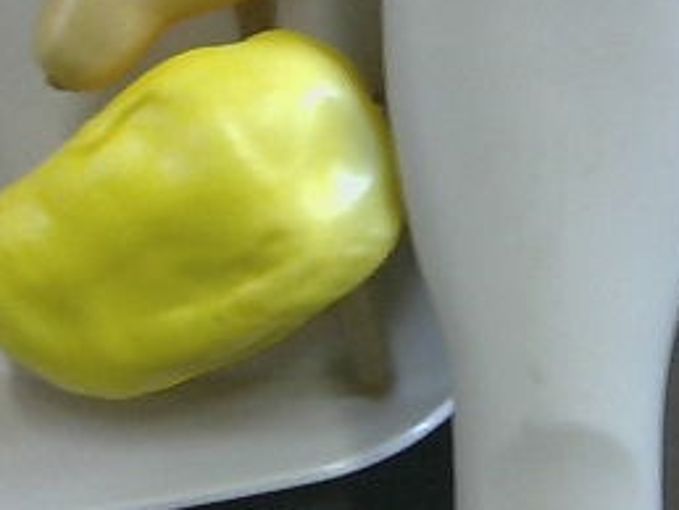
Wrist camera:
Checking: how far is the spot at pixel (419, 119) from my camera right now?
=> approx. 125 mm
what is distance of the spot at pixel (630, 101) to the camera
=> approx. 118 mm
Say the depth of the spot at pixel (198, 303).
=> approx. 233 mm
